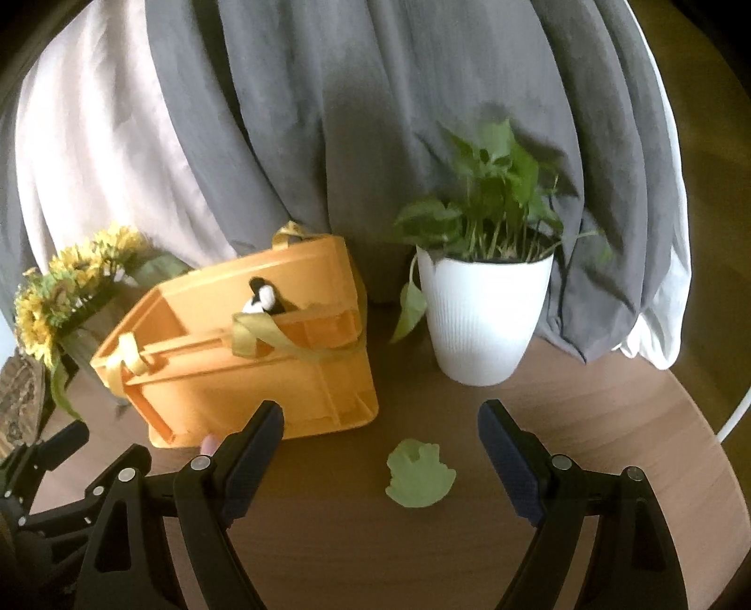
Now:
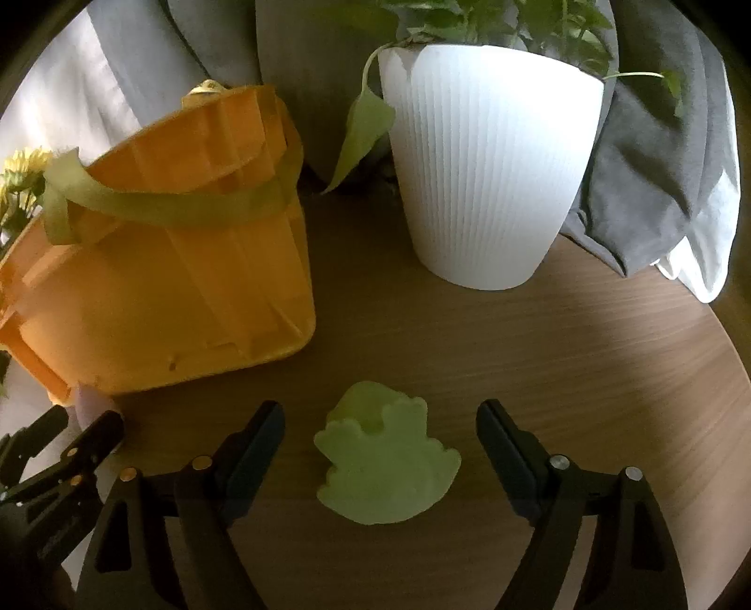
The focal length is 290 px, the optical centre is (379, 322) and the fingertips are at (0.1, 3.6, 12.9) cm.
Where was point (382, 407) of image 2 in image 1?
[419, 449]
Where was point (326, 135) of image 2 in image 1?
[376, 273]
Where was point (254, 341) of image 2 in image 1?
[341, 416]
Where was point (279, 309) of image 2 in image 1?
[358, 398]
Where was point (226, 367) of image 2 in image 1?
[325, 430]
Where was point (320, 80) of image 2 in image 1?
[373, 235]
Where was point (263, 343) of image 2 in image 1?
[347, 417]
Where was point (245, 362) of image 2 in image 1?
[338, 427]
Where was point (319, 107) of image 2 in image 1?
[371, 251]
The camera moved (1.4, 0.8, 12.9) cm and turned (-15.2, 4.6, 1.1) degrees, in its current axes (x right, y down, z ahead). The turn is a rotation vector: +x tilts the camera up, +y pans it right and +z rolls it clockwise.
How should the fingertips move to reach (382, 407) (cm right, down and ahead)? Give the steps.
Match in image 1: (419, 449)
Lens distortion: too large to triangulate
Depth ≈ 11.1 cm
Right of the camera = (x - centre x) * depth / focal length = (382 - 379) * 11.1 / 290 = 0.1 cm
Down from the camera = (y - centre y) * depth / focal length = (407 - 322) * 11.1 / 290 = 3.3 cm
Offset = (right, down, depth) - fingertips = (0.1, 3.3, 11.1) - (0.1, 3.6, 12.9) = (0.0, -0.3, -1.8) cm
Between the fingers? yes
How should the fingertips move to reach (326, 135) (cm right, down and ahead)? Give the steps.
Match in image 1: (376, 273)
Lens distortion: too large to triangulate
Depth ≈ 23.0 cm
Right of the camera ≈ -5.0 cm
Down from the camera ≈ -17.7 cm
Offset = (right, down, depth) - fingertips = (-5.0, -17.7, 23.0) - (0.1, 3.6, 12.9) = (-5.1, -21.3, 10.1) cm
Between the fingers? no
